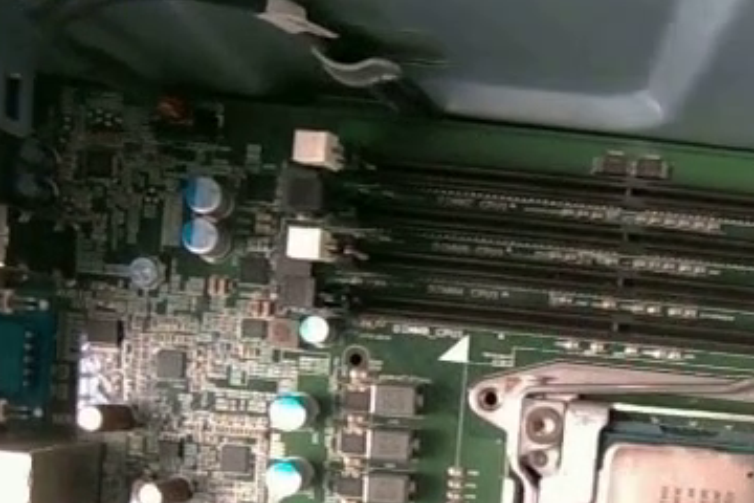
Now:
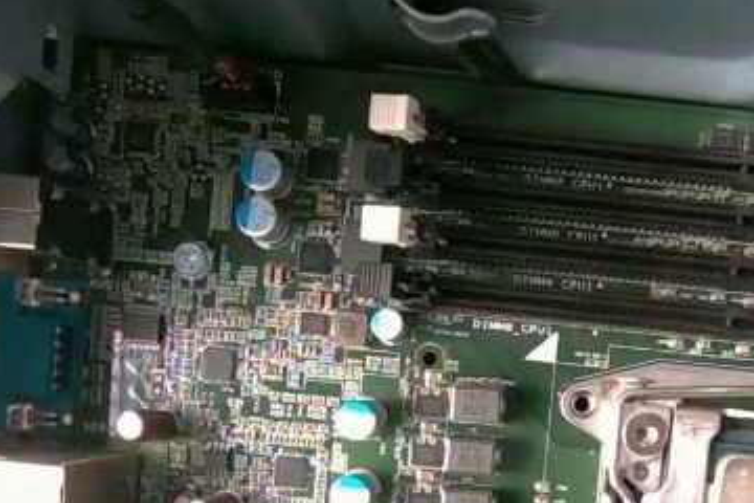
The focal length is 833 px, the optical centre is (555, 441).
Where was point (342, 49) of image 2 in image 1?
[278, 85]
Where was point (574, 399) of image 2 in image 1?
[484, 394]
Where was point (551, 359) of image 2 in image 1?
[463, 359]
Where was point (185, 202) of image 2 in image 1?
[140, 221]
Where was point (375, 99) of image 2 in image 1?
[299, 135]
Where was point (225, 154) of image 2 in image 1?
[174, 178]
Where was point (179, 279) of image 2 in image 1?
[135, 289]
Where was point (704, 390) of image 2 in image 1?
[597, 387]
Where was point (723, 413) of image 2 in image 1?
[612, 407]
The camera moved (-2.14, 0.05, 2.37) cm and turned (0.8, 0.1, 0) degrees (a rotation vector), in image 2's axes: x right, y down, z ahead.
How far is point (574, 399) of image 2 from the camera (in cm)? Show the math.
In image 1: (484, 394)
Lens distortion: small
Without the rotation = (484, 394) rotated by (-0.8, -0.1, 0) degrees = (483, 406)
Parallax in x = 483 - 574 = -91 px
Pixels from centre = 483 - 555 = -72 px
Depth = (focal length · move right - pixels from centre · move ahead) / parallax = (833 · (-2.14) - (-72) · 2.37) / (-91) = (-1782.62 - (-170.64)) / (-91) = -1611.98 / (-91) = 17.7 cm
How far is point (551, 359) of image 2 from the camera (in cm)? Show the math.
In image 1: (463, 359)
Lens distortion: small
Without the rotation = (463, 359) rotated by (-0.8, -0.1, 0) degrees = (462, 371)
Parallax in x = 462 - 551 = -89 px
Pixels from centre = 462 - 555 = -93 px
Depth = (focal length · move right - pixels from centre · move ahead) / parallax = (833 · (-2.14) - (-93) · 2.37) / (-89) = (-1782.62 - (-220.41)) / (-89) = -1562.21 / (-89) = 17.6 cm
